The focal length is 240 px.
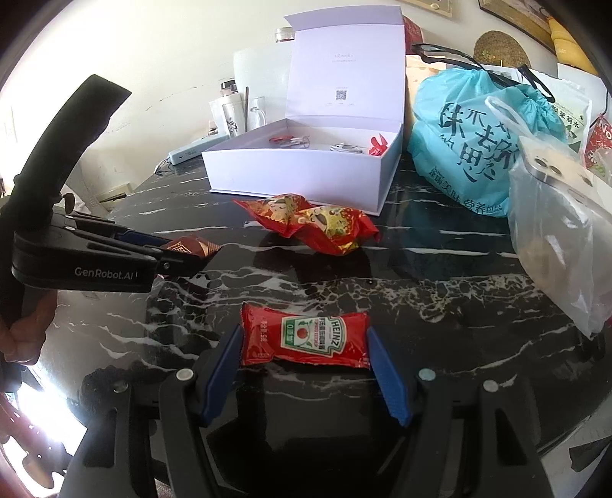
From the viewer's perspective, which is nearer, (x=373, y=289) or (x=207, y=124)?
(x=373, y=289)

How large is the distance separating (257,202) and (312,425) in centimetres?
18.2

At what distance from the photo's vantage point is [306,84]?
13.79 inches

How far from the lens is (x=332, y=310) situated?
14.5 centimetres

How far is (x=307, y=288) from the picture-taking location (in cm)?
16.0

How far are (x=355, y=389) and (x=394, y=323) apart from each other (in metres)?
0.047

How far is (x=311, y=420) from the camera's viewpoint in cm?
9.7

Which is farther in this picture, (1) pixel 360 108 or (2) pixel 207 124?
(2) pixel 207 124

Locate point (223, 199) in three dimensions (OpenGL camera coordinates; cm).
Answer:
(-10.1, 8.2, -27.4)

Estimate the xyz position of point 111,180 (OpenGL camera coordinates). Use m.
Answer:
(-0.900, 0.395, -0.769)

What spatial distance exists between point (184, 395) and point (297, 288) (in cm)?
10.9

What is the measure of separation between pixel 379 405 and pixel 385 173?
0.199 m

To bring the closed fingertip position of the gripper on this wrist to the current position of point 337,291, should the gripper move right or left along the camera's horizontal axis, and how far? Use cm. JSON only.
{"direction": "right", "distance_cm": 2.1}

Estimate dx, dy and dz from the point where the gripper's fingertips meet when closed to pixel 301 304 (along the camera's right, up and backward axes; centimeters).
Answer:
(-0.3, 1.1, -2.1)

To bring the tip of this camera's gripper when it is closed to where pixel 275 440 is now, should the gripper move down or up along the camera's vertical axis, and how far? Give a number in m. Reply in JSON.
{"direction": "down", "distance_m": 0.048}

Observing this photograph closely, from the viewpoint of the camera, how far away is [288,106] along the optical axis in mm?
384

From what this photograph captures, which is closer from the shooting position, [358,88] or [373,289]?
[373,289]

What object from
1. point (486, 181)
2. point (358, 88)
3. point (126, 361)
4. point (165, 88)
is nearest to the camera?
point (126, 361)

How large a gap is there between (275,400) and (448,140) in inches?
10.49

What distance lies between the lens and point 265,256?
0.613ft

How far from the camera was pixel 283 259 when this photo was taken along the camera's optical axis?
0.598 feet

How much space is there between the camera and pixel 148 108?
572mm

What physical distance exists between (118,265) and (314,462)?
13.3cm

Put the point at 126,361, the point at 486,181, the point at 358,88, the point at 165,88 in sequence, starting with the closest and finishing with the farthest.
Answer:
the point at 126,361
the point at 486,181
the point at 358,88
the point at 165,88

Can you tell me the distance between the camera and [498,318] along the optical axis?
4.72 inches

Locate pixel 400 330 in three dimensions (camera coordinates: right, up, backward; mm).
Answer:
(57, -39, -129)

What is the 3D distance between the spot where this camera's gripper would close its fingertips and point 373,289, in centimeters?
5.5
